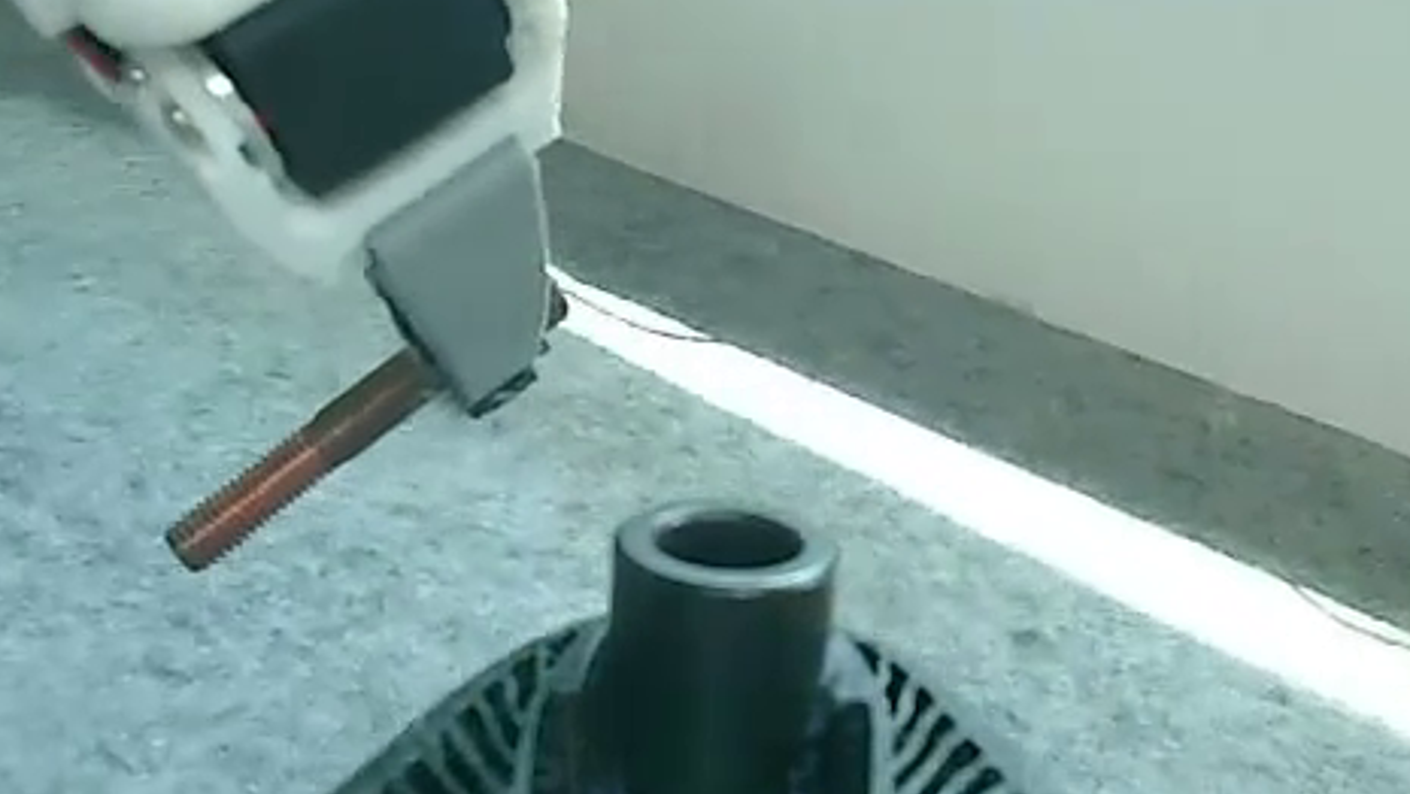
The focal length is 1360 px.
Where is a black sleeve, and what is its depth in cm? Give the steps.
Position in the image: (708, 713)
Endpoints: (578, 721), (811, 745)
Span in pixels = √((811 - 578)² + (745 - 721)²) = 234 px
Real span ≈ 2.0 cm
Depth = focal length · real span / span in pixels = 1360 · 2.0 / 234 = 11.6 cm
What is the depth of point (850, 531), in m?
0.376
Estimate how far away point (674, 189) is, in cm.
56.0
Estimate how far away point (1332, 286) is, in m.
0.451
